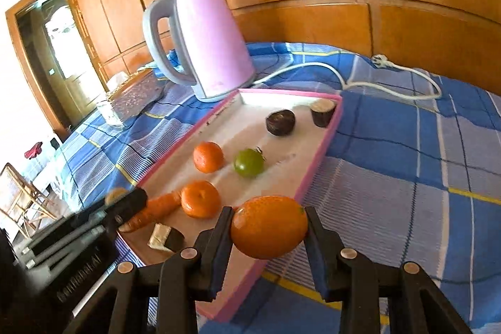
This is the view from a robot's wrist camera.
Width-wise, the orange seen at x=267, y=225 comes in at 0.037 m.
Comparing the orange seen at x=267, y=225 with the silver tissue box, the object at greater depth is the silver tissue box.
Measured from the camera, the carrot seen at x=161, y=206 is 0.220 m away.
